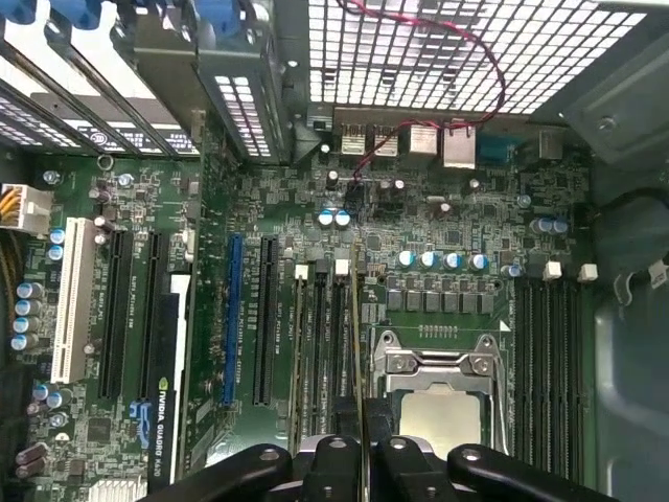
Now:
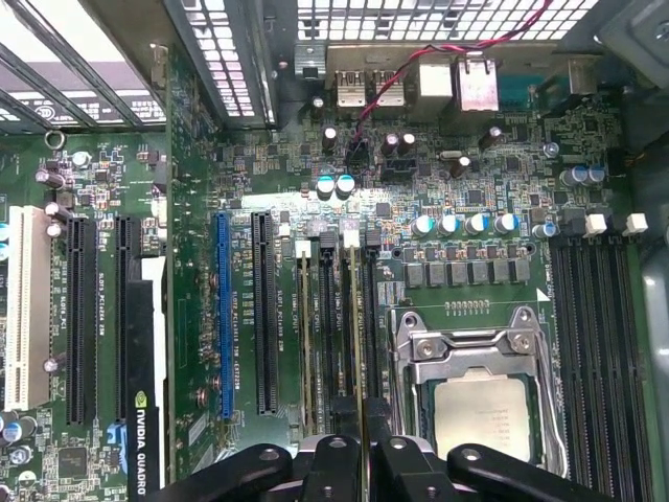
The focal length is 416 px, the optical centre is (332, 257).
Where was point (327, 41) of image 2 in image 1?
[334, 103]
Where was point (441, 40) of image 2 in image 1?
[429, 108]
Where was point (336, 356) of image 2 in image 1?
[322, 362]
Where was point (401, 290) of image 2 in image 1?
[383, 311]
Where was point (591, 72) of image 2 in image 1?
[558, 140]
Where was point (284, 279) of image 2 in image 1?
[285, 294]
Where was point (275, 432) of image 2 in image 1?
[266, 422]
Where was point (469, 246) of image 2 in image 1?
[445, 278]
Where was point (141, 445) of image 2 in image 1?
[161, 418]
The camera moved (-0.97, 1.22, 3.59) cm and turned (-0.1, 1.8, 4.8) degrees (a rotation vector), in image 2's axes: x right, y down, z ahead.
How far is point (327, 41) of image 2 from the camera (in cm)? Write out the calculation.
Match in image 1: (334, 103)
Lens distortion: small
With the camera's turn undone = (334, 103) rotated by (0.1, -1.8, -4.8) degrees = (308, 103)
Disparity in y = 103 − 41 = 62 px
Pixels from centre = 103 − 257 = -154 px
Depth = (focal length × move down − pixels from centre × move ahead) / disparity = (416 × 1.22 − (-154) × 3.59) / 62 = (507.52 − (-552.86)) / 62 = 1060.38 / 62 = 17.1 cm
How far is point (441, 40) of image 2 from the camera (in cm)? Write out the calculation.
Match in image 1: (429, 108)
Lens distortion: small
With the camera's turn undone = (429, 108) rotated by (0.1, -1.8, -4.8) degrees = (403, 101)
Disparity in y = 101 − 40 = 61 px
Pixels from centre = 101 − 257 = -156 px
Depth = (focal length × move down − pixels from centre × move ahead) / disparity = (416 × 1.22 − (-156) × 3.59) / 61 = (507.52 − (-560.04)) / 61 = 1067.56 / 61 = 17.5 cm
